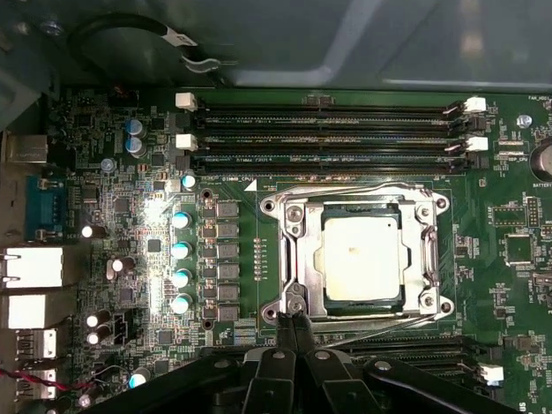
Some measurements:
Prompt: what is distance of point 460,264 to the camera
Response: 19.3 centimetres

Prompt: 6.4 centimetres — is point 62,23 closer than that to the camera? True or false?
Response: false

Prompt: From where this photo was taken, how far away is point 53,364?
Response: 15.9 centimetres

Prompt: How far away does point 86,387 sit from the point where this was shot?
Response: 16.6 centimetres

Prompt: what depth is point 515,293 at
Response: 19.4 centimetres

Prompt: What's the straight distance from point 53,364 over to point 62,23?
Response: 14.7 centimetres

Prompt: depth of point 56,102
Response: 18.0 centimetres

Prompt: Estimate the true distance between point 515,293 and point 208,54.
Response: 20.7 centimetres

